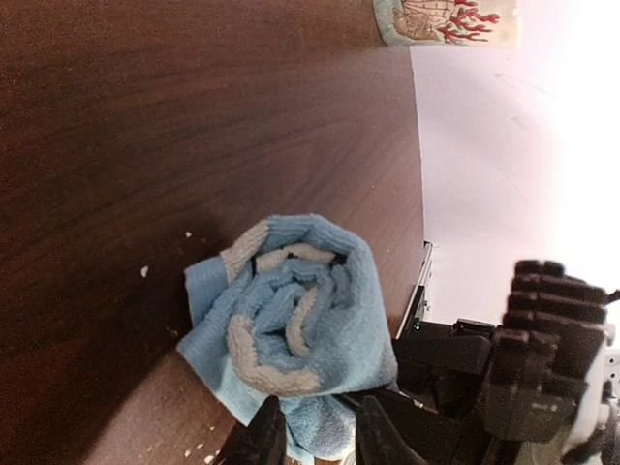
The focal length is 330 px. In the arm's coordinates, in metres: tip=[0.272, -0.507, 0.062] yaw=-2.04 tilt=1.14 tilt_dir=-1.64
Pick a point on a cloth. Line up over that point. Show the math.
Cloth: at (289, 322)
Spot straight below the gripper: (321, 410)
Gap right in the image ≈ 0.011 m (measured in the arm's xy plane; from this camera angle, the point appears left of the landing spot)
Gap up in the image ≈ 0.024 m
Image right, in the arm's axes = (cos(yaw), sin(yaw)) = (cos(-2.04), sin(-2.04)) = (-0.452, -0.892)
Image up, in the arm's axes = (-sin(yaw), cos(yaw)) = (0.892, -0.452)
Move = gap right · image right + gap up · image up = 0.011 · (-0.452, -0.892) + 0.024 · (0.892, -0.452) = (0.016, -0.021) m
New position = tip + move = (0.272, -0.507) + (0.016, -0.021) = (0.288, -0.528) m
Length of the move = √(0.016² + (-0.021)²) = 0.026 m
Lined up before moving (within 0.02 m)? 0.026 ≥ 0.02, so no
